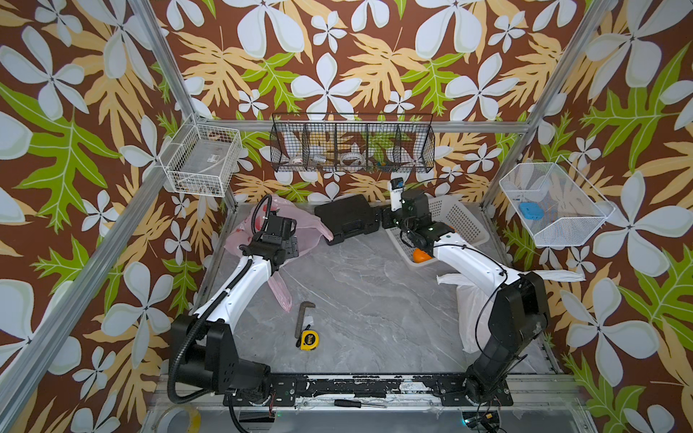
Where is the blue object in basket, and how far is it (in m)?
(531, 210), 0.842 m
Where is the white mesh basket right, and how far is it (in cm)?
(557, 208), 83.4 cm
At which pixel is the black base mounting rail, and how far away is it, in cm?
(452, 389), 75.8 cm
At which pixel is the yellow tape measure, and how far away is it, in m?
(310, 341), 0.823 m
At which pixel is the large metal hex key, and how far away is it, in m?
(303, 305), 0.914 m
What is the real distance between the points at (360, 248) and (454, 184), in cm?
51.9
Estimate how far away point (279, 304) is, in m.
0.901
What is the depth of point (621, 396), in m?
0.637
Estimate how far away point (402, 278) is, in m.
0.995
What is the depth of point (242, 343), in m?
0.845
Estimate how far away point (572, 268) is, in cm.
77.3
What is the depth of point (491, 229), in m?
1.200
